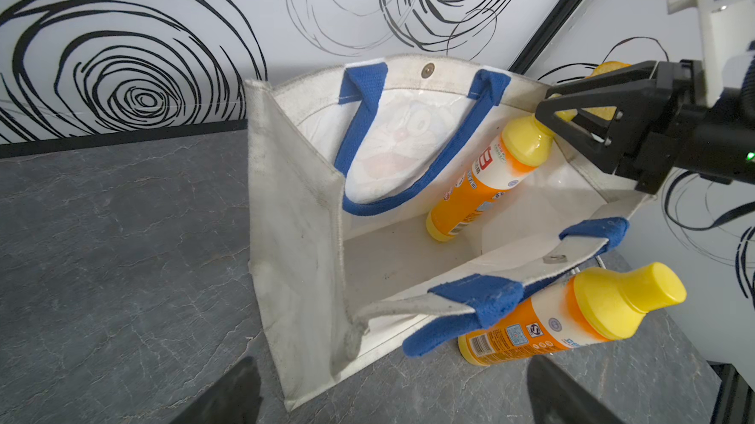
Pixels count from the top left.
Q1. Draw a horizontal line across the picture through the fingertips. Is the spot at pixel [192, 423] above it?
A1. No.

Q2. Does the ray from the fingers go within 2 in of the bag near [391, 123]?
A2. Yes.

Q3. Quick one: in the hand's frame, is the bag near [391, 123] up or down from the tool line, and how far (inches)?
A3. The up/down move of the end effector in its own frame that lines it up with the bag near [391, 123] is 1.2 in up.

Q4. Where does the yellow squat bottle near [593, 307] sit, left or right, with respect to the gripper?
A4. Easy: right.

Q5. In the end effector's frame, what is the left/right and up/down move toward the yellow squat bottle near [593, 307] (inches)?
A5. Move the gripper 6.2 in right and 3.1 in down.

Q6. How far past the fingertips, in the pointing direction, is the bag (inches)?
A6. Still 8.3 in.

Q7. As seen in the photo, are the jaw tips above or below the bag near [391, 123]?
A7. The jaw tips appear below the bag near [391, 123] in the photo.

